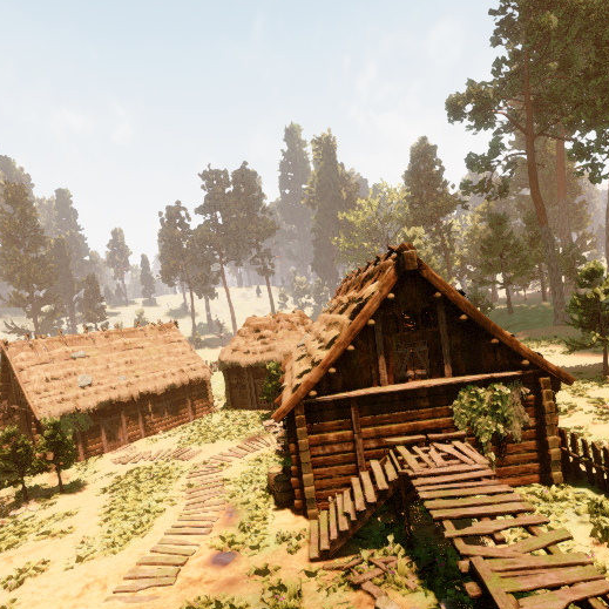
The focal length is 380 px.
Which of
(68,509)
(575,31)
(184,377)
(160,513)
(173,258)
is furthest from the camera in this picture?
(173,258)

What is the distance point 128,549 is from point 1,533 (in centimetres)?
691

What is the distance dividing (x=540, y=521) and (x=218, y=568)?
7.76 metres

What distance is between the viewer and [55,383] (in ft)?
74.0

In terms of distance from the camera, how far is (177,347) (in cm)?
3045

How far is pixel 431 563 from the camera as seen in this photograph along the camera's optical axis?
8.19 meters

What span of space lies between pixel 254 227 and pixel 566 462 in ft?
238

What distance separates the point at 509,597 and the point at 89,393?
2458 cm

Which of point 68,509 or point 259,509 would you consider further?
point 68,509

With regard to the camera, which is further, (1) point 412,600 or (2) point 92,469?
(2) point 92,469

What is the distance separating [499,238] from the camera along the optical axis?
41981 millimetres

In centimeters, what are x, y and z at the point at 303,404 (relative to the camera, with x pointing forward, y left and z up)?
(1145, 5, -313)

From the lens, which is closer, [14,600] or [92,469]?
[14,600]

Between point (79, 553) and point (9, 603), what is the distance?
79.0 inches

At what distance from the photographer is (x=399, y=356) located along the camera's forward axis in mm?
12145

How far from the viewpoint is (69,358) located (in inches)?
968

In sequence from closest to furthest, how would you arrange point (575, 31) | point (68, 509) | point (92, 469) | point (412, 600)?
point (412, 600) < point (68, 509) < point (92, 469) < point (575, 31)

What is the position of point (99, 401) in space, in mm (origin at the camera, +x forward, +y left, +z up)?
(23106, 13070, -6249)

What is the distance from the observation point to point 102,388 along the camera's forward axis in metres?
23.8

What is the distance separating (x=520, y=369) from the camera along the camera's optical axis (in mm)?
12034

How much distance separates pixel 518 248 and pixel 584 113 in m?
15.9

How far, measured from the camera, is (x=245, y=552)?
9.98 meters

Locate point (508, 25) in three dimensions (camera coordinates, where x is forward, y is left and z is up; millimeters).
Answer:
(37385, -18864, 25691)
